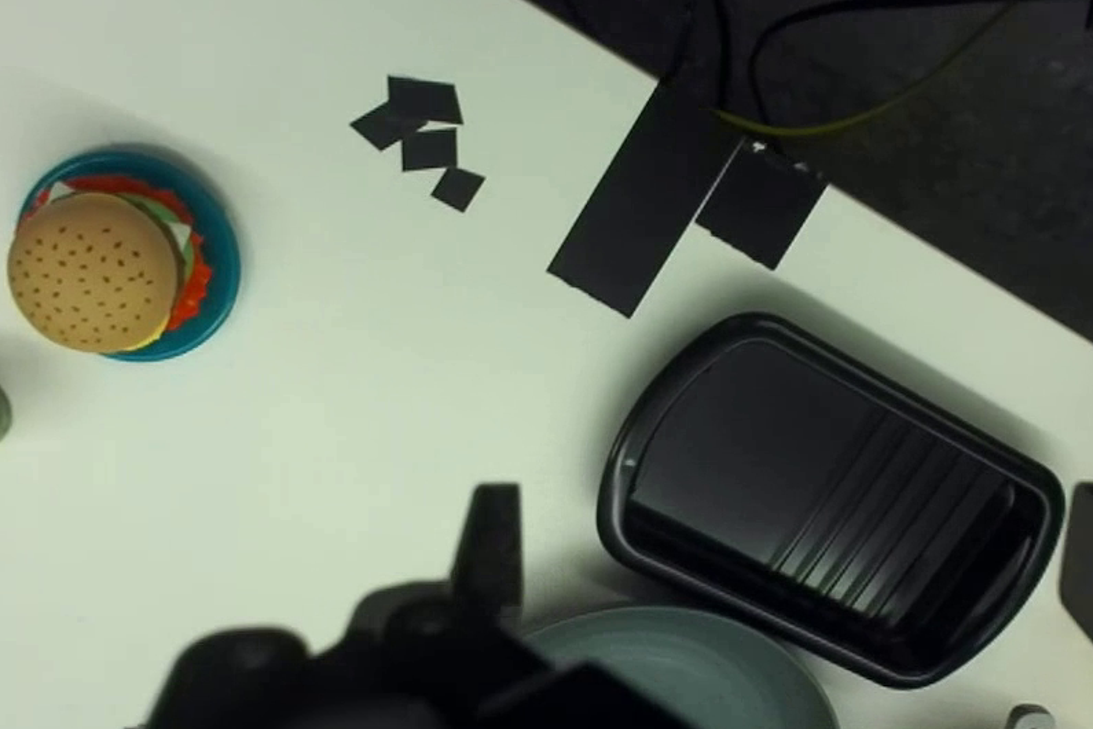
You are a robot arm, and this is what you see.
### I'd like to know the width of the black grill pan. Measure in millimeters.
~150 millimetres.

### How far off is the white table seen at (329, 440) from whoever took this picture, in millimeters?
~524 millimetres.

### Report the depth value at the black grill pan. Measure in millimeters.
~546 millimetres.

### The length of the black grill pan is what, in millimeters?
~239 millimetres.

